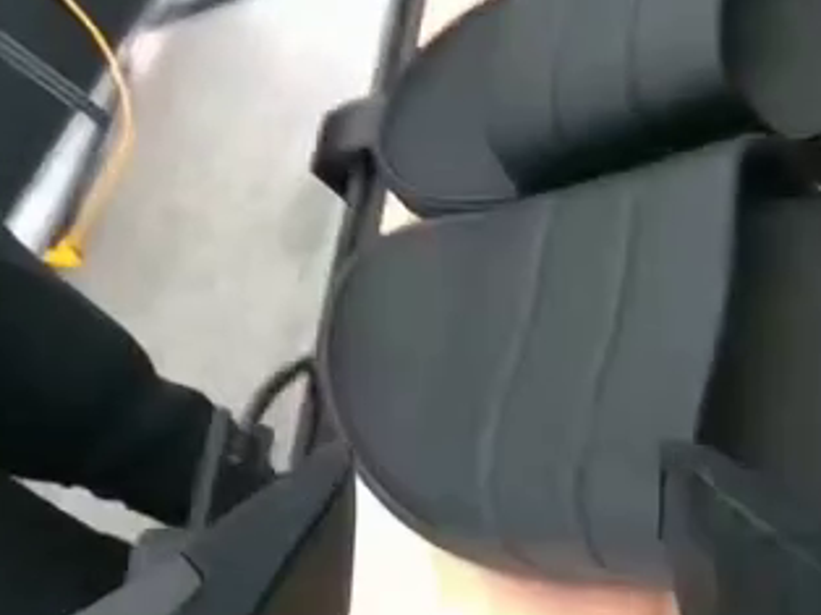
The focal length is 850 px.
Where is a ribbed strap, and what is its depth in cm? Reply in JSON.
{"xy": [602, 370], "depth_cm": 20.3}
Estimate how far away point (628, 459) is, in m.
0.190
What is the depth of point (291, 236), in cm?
157.8
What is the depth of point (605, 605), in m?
0.228
